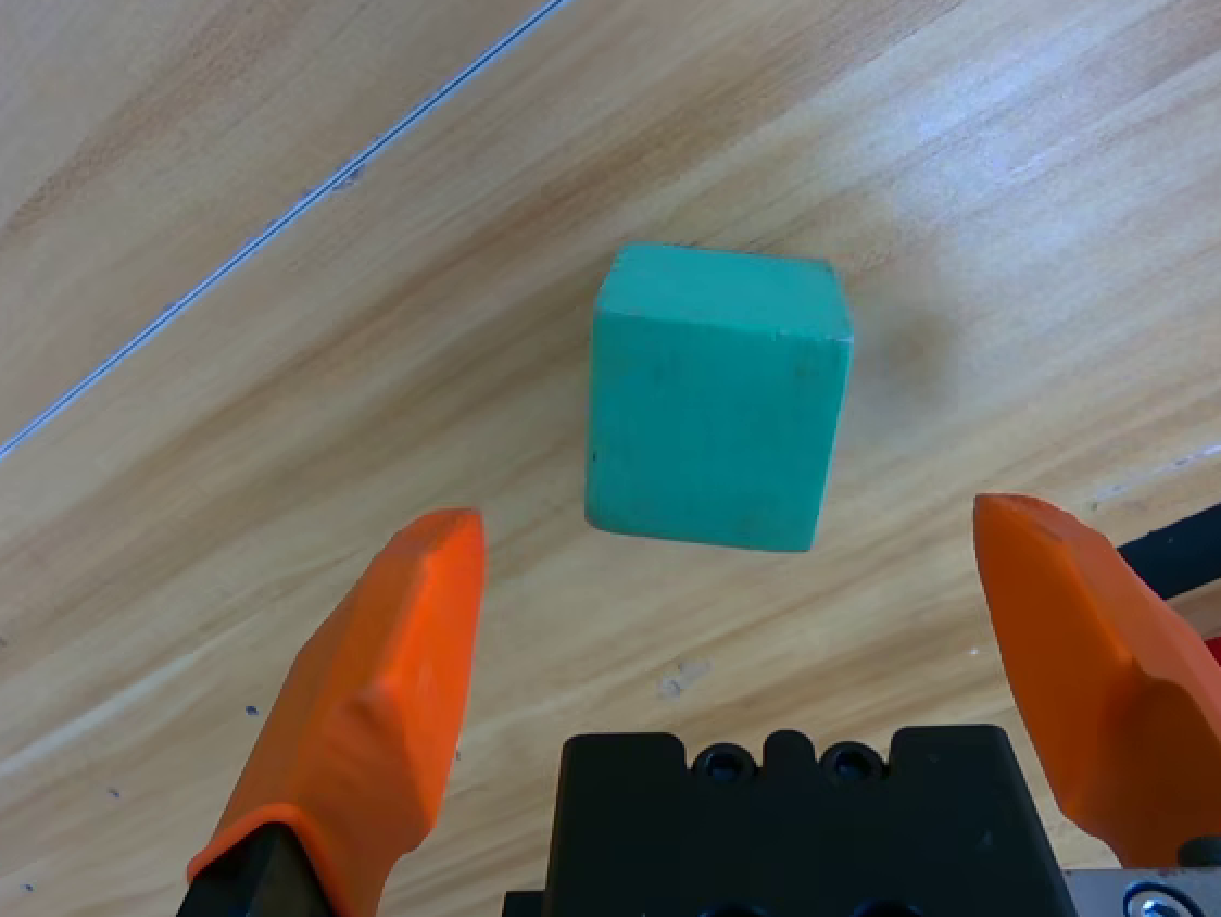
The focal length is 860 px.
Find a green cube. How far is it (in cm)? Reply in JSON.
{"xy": [720, 348], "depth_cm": 13.1}
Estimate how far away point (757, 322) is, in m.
0.130
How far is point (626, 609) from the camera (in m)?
0.209
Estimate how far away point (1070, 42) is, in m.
0.141
